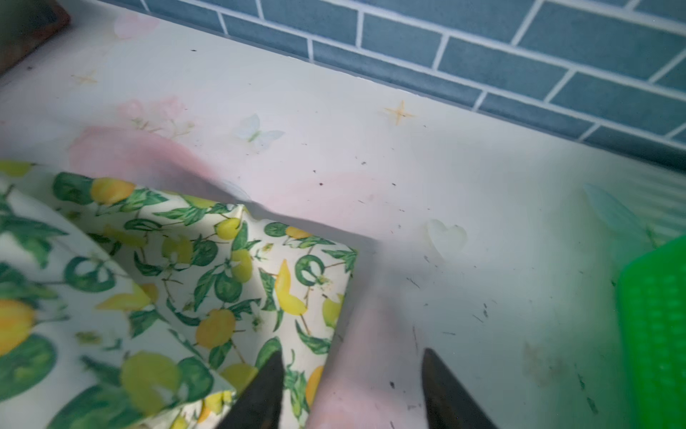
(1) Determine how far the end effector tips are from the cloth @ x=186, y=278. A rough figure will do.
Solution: 0.14 m
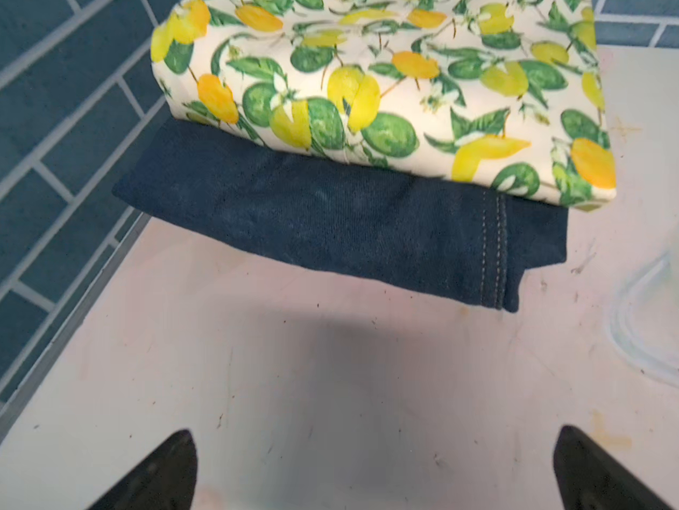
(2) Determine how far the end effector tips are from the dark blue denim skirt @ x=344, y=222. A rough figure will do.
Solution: 0.10 m
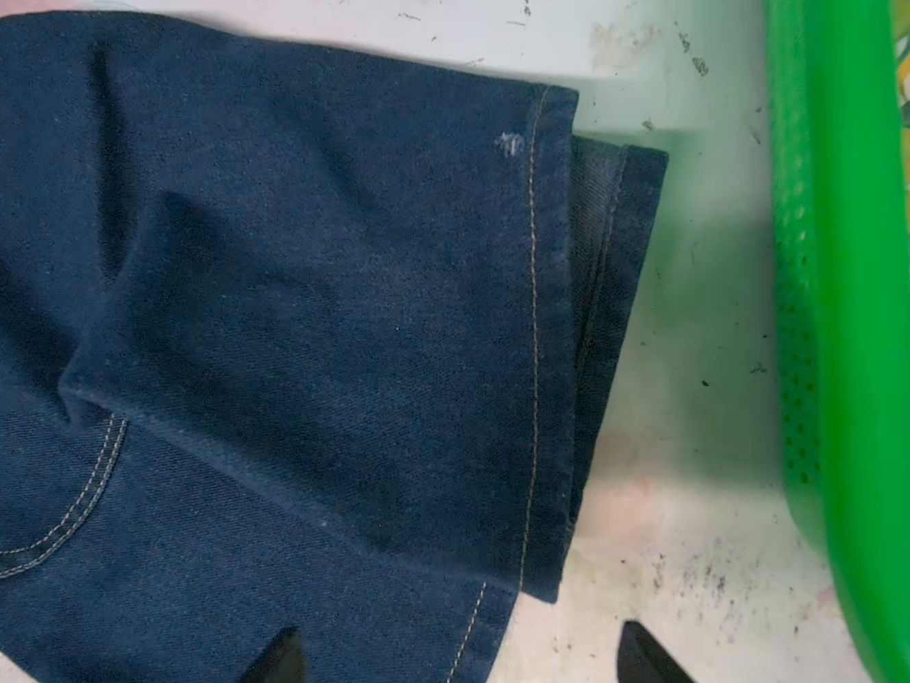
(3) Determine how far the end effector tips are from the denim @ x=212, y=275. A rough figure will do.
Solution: 0.15 m
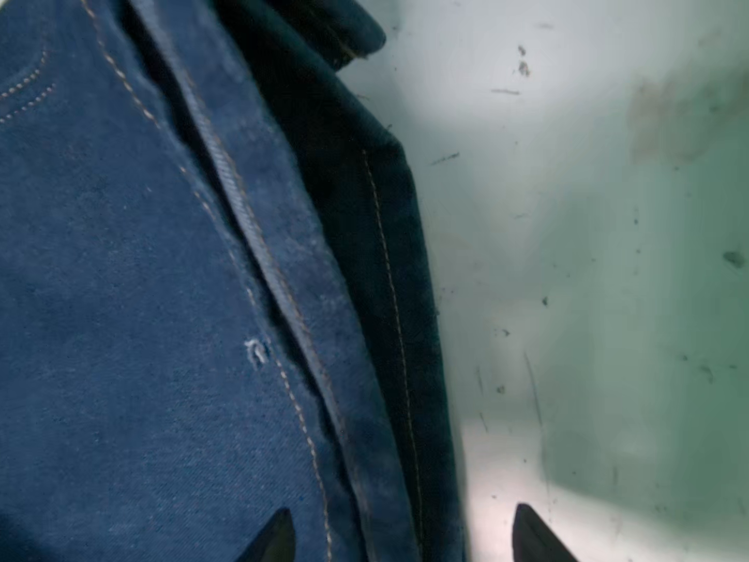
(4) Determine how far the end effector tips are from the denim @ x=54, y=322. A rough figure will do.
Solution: 0.14 m
